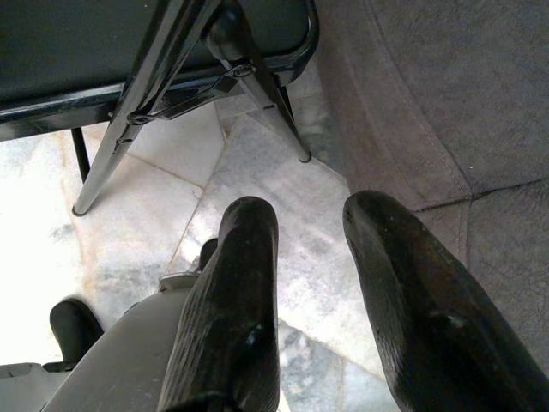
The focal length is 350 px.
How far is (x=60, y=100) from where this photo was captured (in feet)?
0.797

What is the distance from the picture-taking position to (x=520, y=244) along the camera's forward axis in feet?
0.824

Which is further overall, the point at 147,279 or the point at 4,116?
the point at 147,279

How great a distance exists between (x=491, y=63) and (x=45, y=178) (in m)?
0.659

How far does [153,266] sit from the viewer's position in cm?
62.2

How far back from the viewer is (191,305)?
0.061m

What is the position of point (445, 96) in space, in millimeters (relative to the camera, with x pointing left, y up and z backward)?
(-125, 78, -255)

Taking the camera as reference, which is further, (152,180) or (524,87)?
(152,180)

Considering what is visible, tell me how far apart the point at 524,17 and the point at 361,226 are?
0.242 metres

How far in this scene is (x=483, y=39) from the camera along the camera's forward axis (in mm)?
239

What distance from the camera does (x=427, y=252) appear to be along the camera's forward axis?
66mm

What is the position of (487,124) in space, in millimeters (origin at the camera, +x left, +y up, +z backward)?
(-150, 56, -245)

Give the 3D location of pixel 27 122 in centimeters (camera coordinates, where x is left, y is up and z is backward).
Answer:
(18.0, 5.9, -25.2)

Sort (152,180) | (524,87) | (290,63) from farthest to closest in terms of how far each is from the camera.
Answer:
(152,180), (290,63), (524,87)

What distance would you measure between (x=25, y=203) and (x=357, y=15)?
60.9cm

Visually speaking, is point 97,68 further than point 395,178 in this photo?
No

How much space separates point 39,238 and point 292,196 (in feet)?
1.460

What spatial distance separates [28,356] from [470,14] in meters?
0.757

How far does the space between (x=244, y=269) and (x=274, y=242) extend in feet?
0.065

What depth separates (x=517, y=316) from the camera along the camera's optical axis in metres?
0.254

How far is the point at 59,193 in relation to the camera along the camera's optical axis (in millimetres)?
603

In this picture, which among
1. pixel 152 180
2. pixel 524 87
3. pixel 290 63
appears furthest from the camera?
pixel 152 180

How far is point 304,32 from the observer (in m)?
0.277
